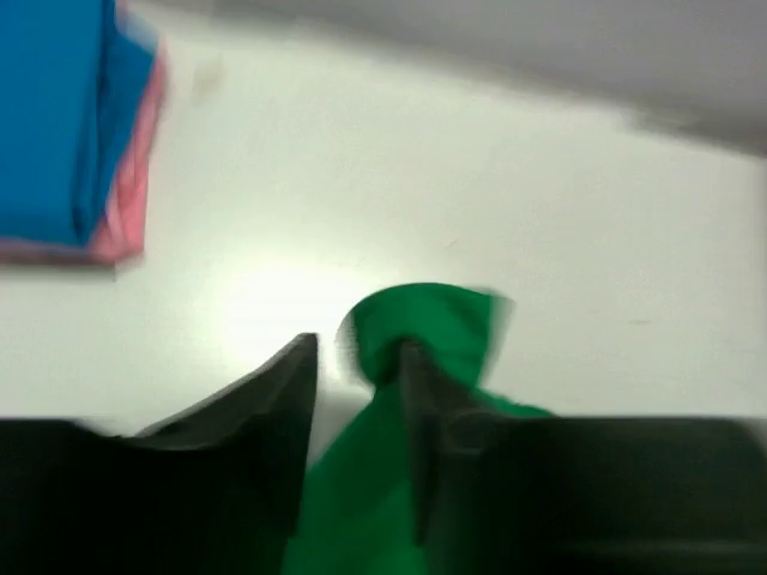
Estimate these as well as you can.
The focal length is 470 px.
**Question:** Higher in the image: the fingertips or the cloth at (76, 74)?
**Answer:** The cloth at (76, 74)

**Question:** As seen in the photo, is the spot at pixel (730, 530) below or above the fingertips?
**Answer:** Below

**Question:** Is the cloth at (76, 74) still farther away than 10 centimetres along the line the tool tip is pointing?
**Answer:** Yep

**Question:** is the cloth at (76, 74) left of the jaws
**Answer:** Yep

